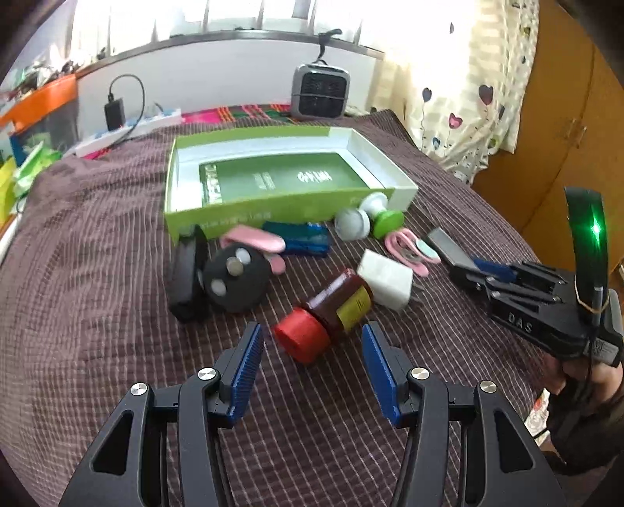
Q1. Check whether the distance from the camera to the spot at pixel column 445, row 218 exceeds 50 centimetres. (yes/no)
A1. No

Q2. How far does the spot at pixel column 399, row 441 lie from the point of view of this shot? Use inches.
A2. The depth is 4.1 inches.

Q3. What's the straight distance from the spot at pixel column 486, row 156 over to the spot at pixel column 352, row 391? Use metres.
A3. Somewhere around 1.049 metres.

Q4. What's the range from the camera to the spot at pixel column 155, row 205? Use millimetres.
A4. 192 millimetres or so.

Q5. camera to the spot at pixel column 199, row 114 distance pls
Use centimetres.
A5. 43.3 centimetres or so.

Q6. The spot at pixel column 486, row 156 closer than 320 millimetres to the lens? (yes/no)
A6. No

